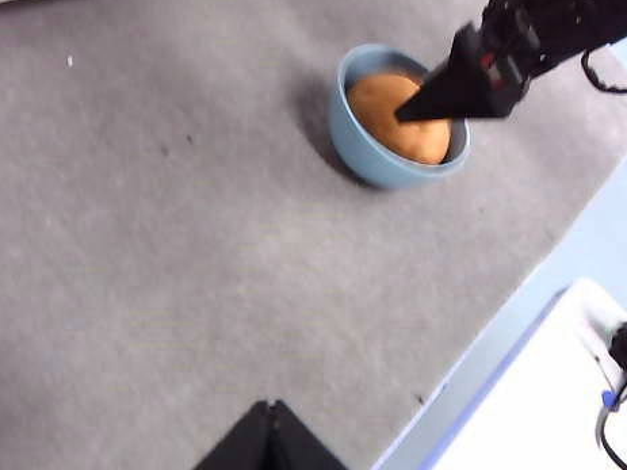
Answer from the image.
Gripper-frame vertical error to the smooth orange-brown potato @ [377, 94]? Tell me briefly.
Shift 5.2 centimetres up.
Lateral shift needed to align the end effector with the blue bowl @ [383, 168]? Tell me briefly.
About 8.6 centimetres right.
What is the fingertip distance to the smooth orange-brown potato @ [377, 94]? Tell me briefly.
41.1 centimetres away.
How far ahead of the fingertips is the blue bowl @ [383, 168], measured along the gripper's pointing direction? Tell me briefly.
Approx. 36.5 centimetres.
